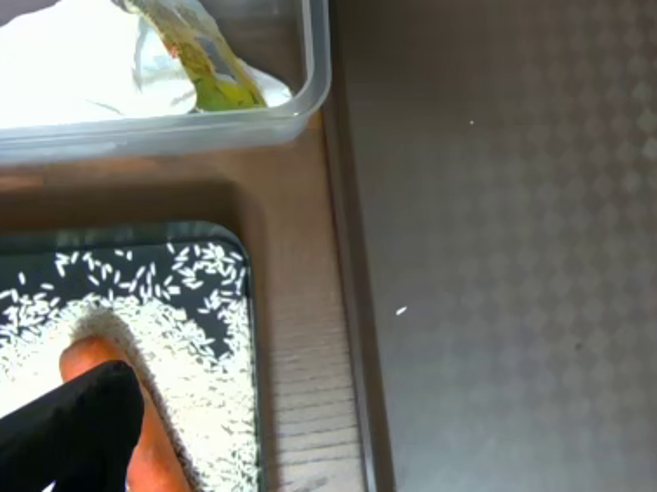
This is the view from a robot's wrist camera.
Prompt: In this wrist-cam shot, is the black tray at (23, 244) right of the fingers? (yes/no)
Response: No

Prompt: How far does the camera sit from the black tray at (23, 244)?
Response: 29.2 cm

Prompt: Determine the displacement, expressed in the gripper frame, that brings the fingertips to the wrapper at (179, 23).
Response: 11.1 cm left, 2.4 cm up and 20.8 cm forward

Prompt: What is the current distance between the fingertips and the tissue at (40, 58)?
Response: 29.8 cm

